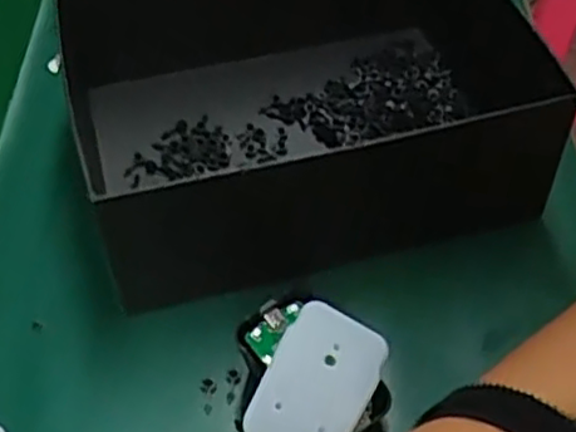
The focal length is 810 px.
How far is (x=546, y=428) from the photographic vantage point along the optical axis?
0.272m

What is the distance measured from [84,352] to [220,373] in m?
0.067

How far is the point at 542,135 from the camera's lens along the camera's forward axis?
0.396 metres

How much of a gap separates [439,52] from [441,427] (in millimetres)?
304

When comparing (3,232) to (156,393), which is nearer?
(156,393)

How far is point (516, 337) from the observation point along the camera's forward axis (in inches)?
15.61

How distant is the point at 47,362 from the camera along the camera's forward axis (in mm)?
390

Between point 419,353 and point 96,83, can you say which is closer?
point 419,353

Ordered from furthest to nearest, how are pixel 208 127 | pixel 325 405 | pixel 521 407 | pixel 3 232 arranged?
pixel 208 127, pixel 3 232, pixel 325 405, pixel 521 407

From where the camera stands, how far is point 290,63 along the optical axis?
1.726 ft

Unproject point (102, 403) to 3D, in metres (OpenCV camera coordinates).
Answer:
(-0.085, 0.086, 0.375)

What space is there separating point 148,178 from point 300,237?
111 mm

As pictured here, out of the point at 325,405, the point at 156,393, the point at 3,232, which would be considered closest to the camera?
the point at 325,405

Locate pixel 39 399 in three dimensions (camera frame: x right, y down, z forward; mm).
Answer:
(-115, 85, 376)

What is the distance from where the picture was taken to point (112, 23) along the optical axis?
489 millimetres

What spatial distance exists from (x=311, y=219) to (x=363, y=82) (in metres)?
0.155

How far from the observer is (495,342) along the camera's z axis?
0.396 metres

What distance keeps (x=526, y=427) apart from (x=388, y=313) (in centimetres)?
13.8

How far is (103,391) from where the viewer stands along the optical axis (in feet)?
1.243

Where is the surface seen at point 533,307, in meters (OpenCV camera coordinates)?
(0.123, 0.046, 0.406)

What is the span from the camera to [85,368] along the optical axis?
38.8 centimetres

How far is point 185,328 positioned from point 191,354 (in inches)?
0.68

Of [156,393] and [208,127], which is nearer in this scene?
[156,393]
